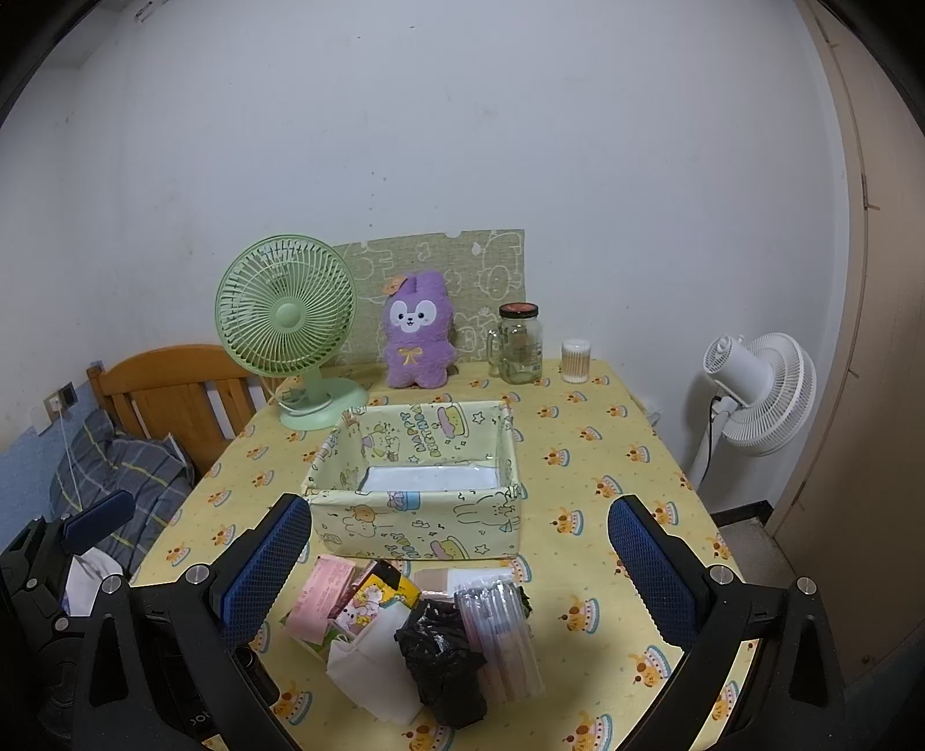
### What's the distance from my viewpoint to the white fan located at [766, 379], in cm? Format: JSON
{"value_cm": 54.3}

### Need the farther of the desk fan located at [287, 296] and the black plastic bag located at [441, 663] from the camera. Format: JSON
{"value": "desk fan"}

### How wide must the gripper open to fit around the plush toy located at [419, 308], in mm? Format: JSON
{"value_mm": 120}

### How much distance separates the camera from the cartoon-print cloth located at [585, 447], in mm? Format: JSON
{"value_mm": 474}

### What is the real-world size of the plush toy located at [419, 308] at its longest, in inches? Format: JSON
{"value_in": 8.7}

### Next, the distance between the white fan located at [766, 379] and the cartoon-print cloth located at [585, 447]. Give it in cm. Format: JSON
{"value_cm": 48.6}

